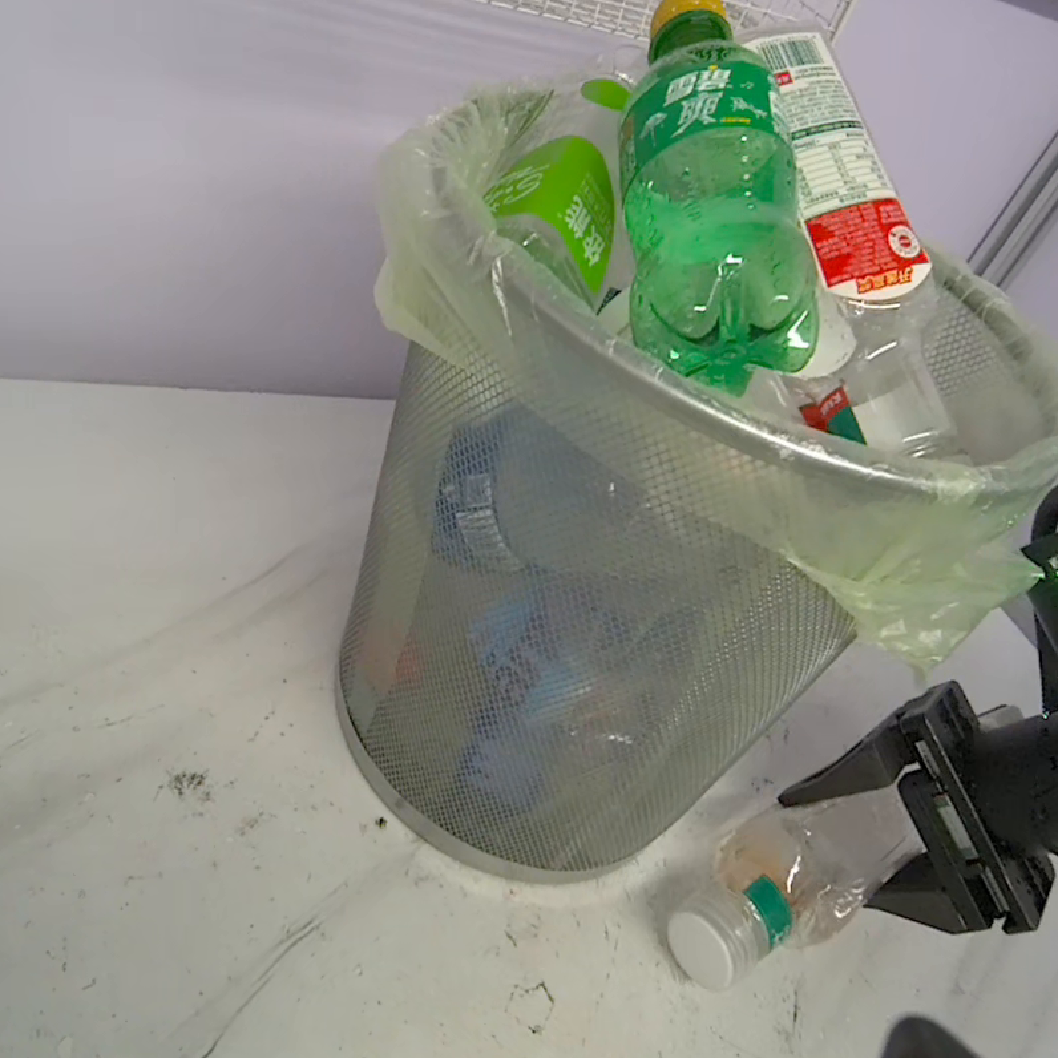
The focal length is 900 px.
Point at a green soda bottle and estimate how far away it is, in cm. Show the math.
Position in the image: (725, 266)
Edge pixels: (624, 195), (796, 184)
Apparent size = √((796 − 624)² + (195 − 184)²) = 172 px
Physical size ≈ 5.8 cm
Depth = focal length × physical size ÷ apparent size = 900 × 5.8 ÷ 172 = 30.3 cm
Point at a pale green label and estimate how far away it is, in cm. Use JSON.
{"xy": [715, 95], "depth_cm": 31.2}
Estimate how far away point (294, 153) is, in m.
0.593
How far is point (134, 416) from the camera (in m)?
0.622
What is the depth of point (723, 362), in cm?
30.4
